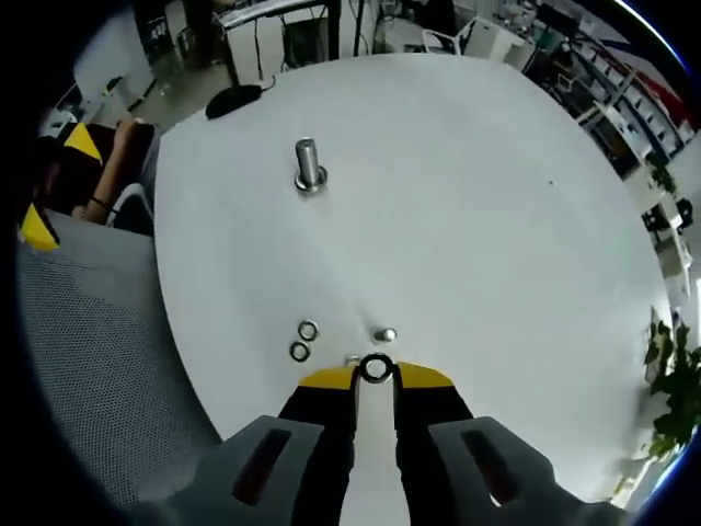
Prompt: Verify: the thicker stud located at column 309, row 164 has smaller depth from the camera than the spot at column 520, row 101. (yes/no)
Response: Yes.

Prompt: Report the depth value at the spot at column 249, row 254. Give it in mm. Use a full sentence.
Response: The spot at column 249, row 254 lies at roughly 210 millimeters from the camera.

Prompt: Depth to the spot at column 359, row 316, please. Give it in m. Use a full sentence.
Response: The spot at column 359, row 316 has a depth from the camera of 0.200 meters.

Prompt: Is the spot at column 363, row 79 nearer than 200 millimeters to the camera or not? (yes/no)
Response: No.

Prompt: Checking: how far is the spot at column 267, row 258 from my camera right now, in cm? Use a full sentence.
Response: The camera is separated from the spot at column 267, row 258 by 21.1 centimeters.

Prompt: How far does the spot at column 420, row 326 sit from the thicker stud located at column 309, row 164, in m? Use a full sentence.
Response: The thicker stud located at column 309, row 164 and the spot at column 420, row 326 are 0.181 meters apart.

